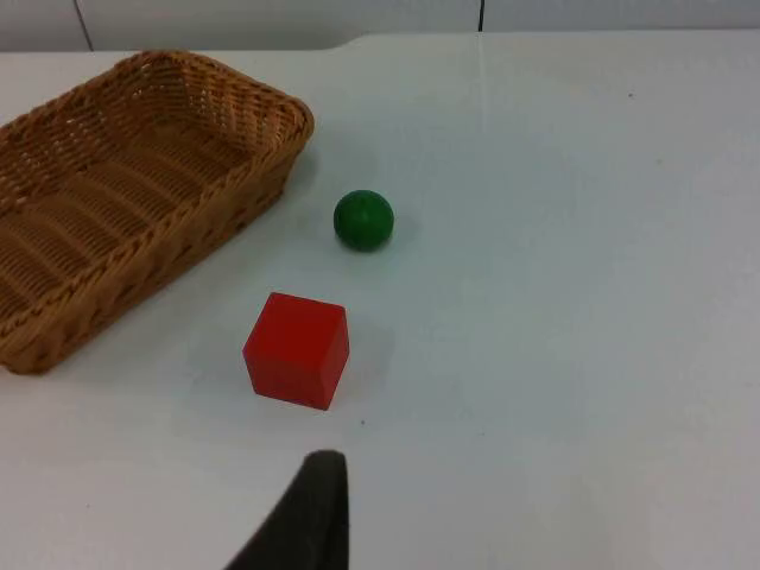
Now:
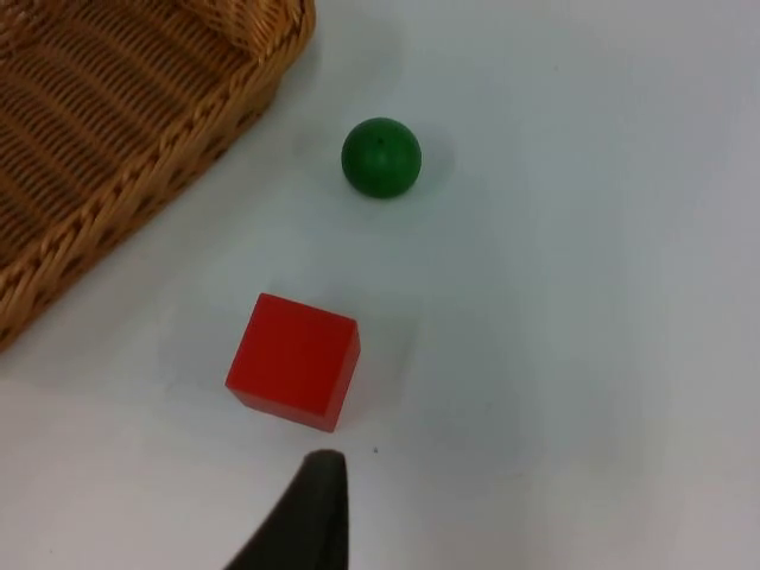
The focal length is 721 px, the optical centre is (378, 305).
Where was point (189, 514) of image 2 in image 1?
[209, 473]
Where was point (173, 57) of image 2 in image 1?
[208, 166]
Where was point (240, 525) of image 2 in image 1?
[251, 480]
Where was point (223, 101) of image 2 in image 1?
[247, 172]
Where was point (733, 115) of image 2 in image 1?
[629, 193]
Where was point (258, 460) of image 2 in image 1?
[267, 432]
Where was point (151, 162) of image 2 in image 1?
[192, 207]
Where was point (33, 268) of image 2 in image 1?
[102, 272]
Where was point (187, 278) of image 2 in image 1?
[212, 309]
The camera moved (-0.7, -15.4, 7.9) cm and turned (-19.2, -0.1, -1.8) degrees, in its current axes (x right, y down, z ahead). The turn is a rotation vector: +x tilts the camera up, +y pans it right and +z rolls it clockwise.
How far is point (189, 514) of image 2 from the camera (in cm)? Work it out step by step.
Match in image 1: (209, 473)
Lens distortion: small
Corrected for the turn = (209, 473) rotated by (19.2, 0.1, 1.8) degrees = (212, 223)
Disparity in y = 223 − 514 = -291 px
Pixels from centre = 223 − 305 = -82 px
Depth = (focal length × move down − pixels from centre × move ahead) / disparity = (721 × (-15.4) − (-82) × 7.9) / (-291) = (-11103.4 − (-647.8)) / (-291) = -10455.6 / (-291) = 35.9 cm
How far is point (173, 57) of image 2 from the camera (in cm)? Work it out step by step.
Match in image 1: (208, 166)
Lens distortion: small
Corrected for the turn = (208, 166) rotated by (19.2, 0.1, 1.8) degrees = (195, -119)
Disparity in y = -119 − 57 = -176 px
Pixels from centre = -119 − 305 = -424 px
Depth = (focal length × move down − pixels from centre × move ahead) / disparity = (721 × (-15.4) − (-424) × 7.9) / (-176) = (-11103.4 − (-3349.6)) / (-176) = -7753.8 / (-176) = 44.1 cm
